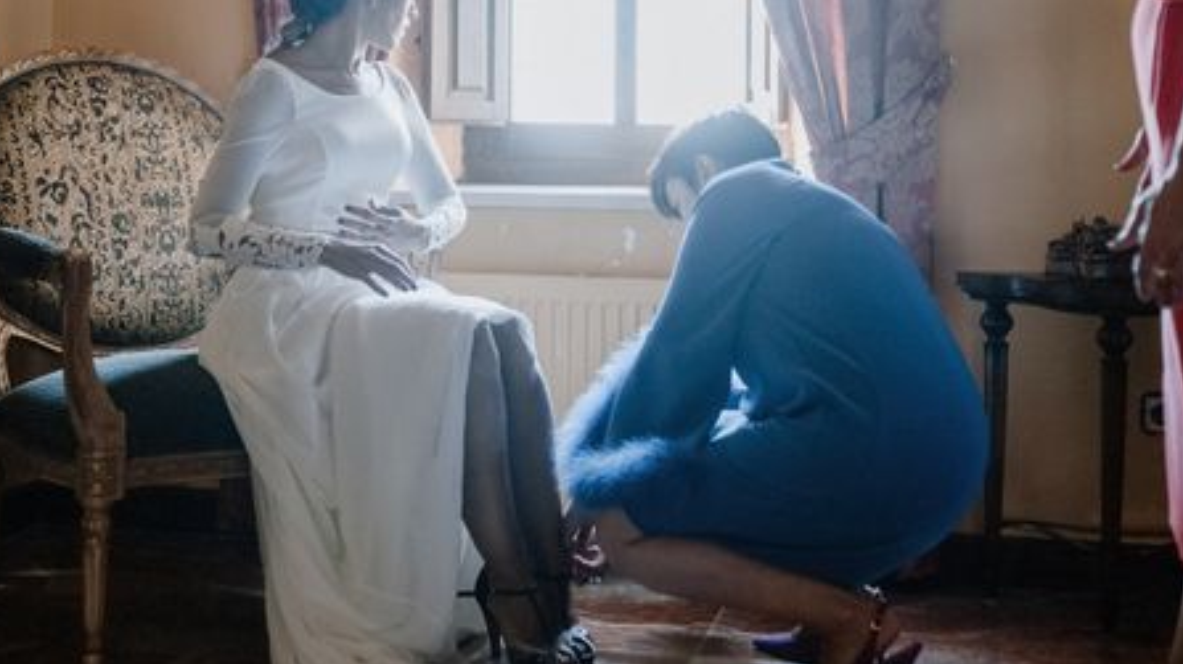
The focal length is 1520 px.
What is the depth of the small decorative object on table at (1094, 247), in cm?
309.4
